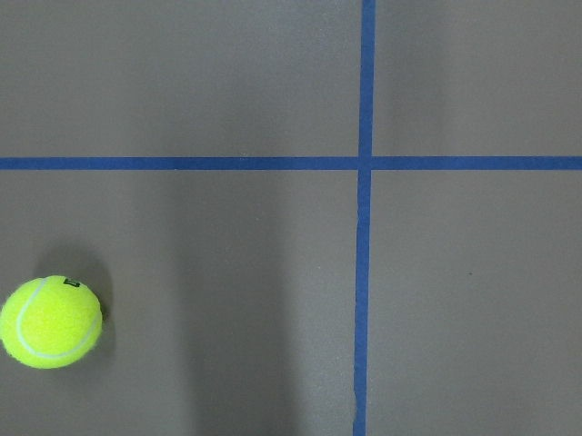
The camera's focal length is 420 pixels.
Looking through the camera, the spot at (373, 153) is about 0.319 m away.
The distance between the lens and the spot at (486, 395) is 0.326 m.
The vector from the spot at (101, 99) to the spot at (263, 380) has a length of 0.259 m.
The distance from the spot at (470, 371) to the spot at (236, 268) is 0.199 m.
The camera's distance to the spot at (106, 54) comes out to 0.329 m.
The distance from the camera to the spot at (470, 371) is 0.326 m.
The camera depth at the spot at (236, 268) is 0.334 m.
